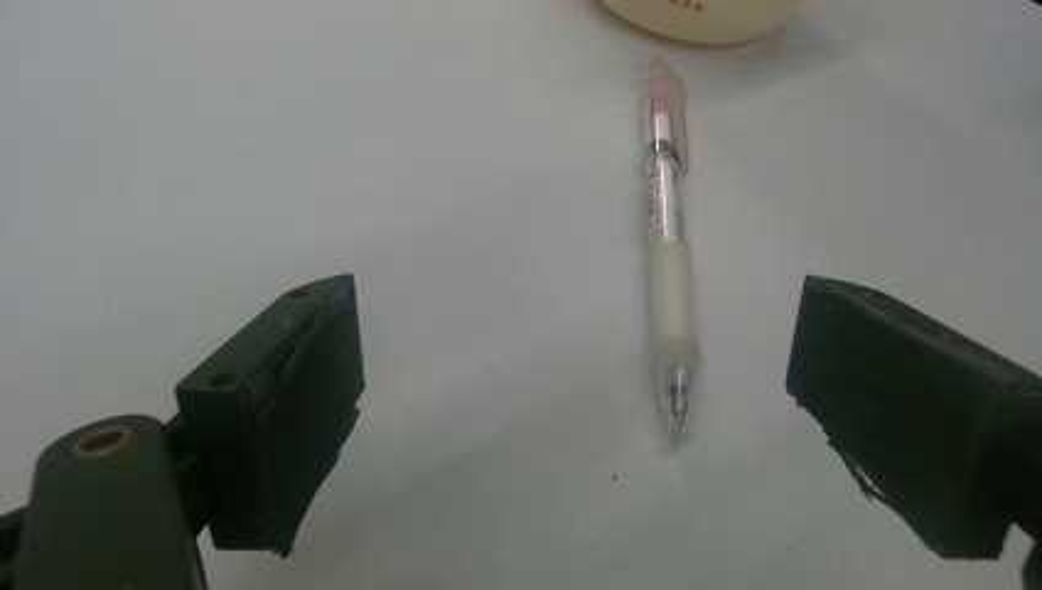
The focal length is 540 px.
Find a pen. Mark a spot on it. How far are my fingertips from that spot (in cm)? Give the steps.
Where the fingertips would meet: pixel (568, 304), depth ≈ 11.2 cm
Pen: pixel (669, 259), depth ≈ 14.7 cm
Ahead = object depth − fingertip depth = 14.7 − 11.2 = 3.5 cm
Right of the fingertips ≈ 3.1 cm
Down from the fingertips ≈ -1.2 cm
Straight-line distance = √(ahead² + right² + down²) = √(3.5² + 3.1² + (-1.2)²) = 4.8 cm
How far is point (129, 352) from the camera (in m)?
0.125
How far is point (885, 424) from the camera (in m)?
0.076
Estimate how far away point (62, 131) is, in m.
0.161
